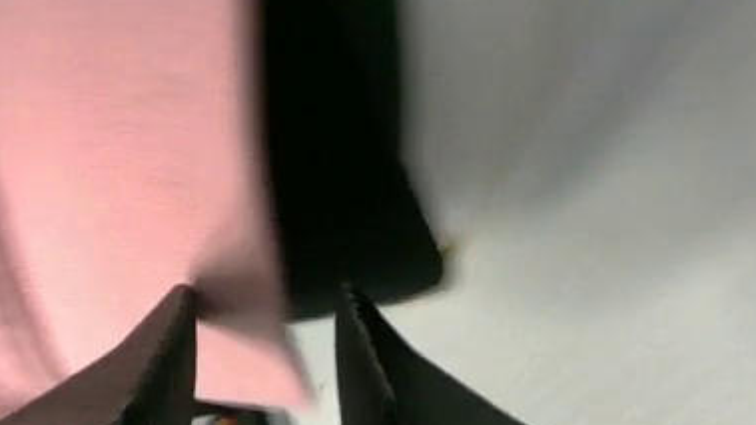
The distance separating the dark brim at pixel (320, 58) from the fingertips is 0.052m.
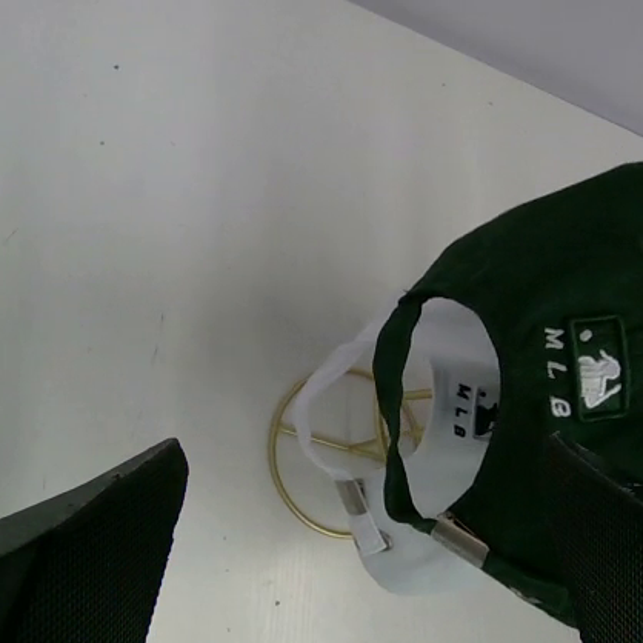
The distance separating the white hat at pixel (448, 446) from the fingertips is 0.156m.
